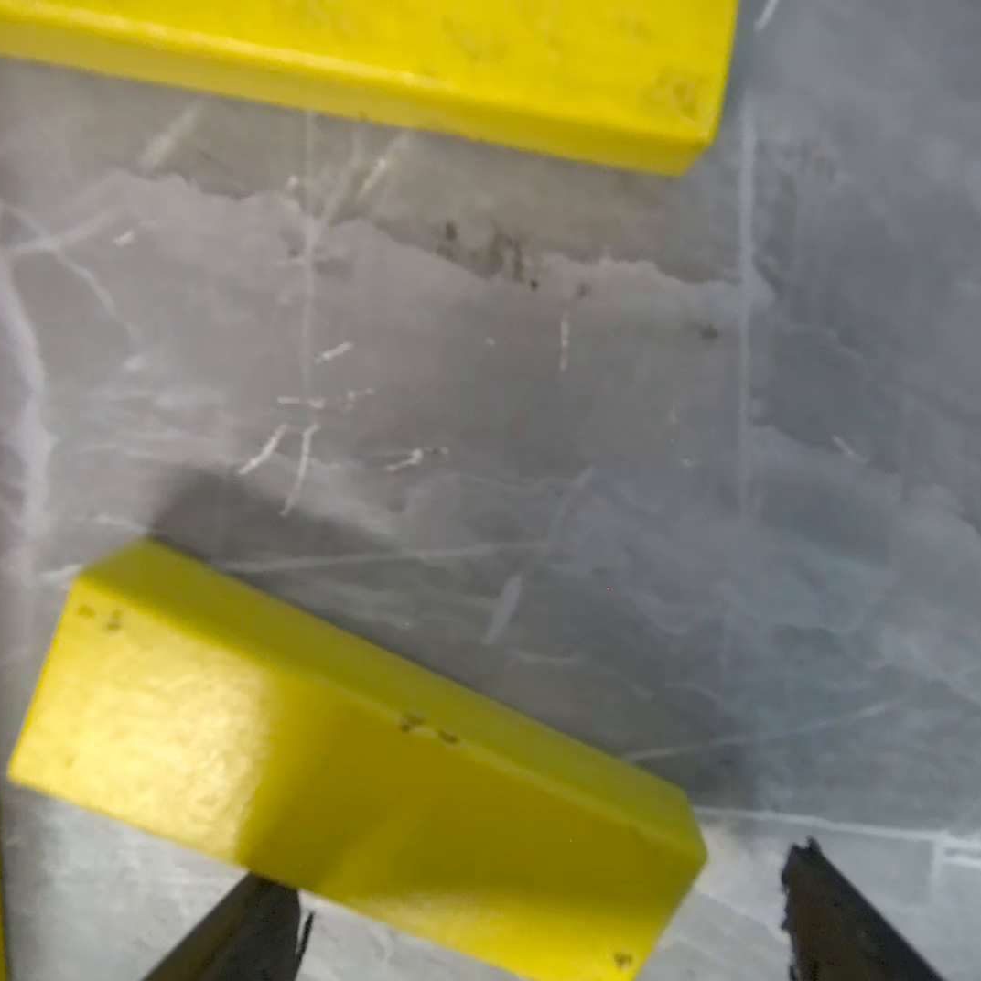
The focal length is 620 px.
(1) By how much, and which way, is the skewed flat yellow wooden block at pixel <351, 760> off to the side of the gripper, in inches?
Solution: left by 1.0 in
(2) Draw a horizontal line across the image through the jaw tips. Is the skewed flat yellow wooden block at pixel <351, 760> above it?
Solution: yes
